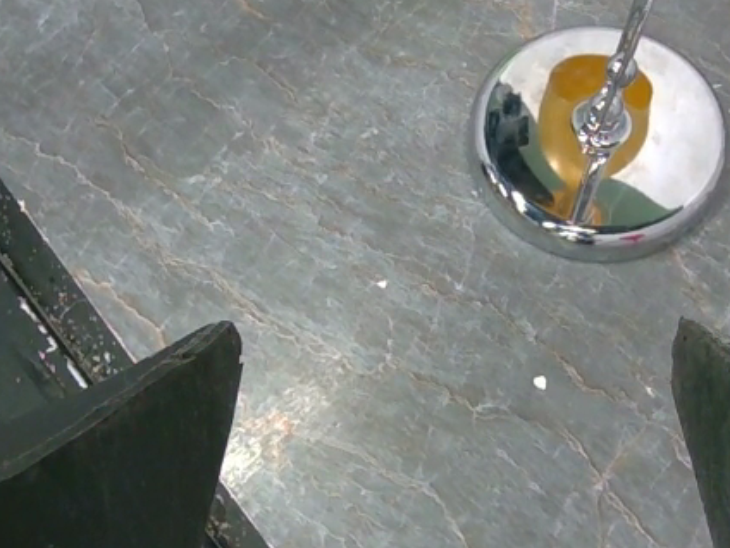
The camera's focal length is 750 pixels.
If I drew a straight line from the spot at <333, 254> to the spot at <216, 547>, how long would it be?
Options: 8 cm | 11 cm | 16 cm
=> 16 cm
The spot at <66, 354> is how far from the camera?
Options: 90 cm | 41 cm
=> 41 cm
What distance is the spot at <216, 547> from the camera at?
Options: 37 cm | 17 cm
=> 37 cm
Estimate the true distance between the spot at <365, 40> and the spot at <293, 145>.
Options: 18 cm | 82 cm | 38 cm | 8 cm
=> 8 cm
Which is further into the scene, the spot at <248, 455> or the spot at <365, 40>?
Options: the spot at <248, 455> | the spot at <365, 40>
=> the spot at <365, 40>
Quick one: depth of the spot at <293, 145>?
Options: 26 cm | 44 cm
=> 44 cm
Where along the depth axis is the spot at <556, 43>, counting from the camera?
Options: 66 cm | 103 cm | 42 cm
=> 42 cm
